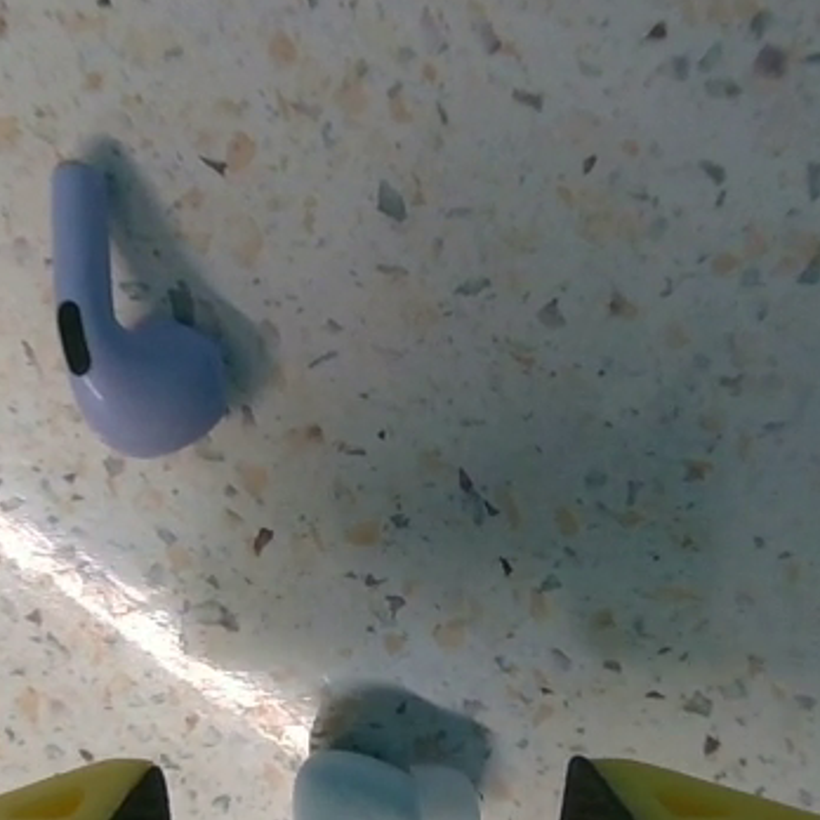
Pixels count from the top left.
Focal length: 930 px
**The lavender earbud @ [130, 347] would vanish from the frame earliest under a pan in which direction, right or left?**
Right.

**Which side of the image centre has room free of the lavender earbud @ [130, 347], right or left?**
Right.

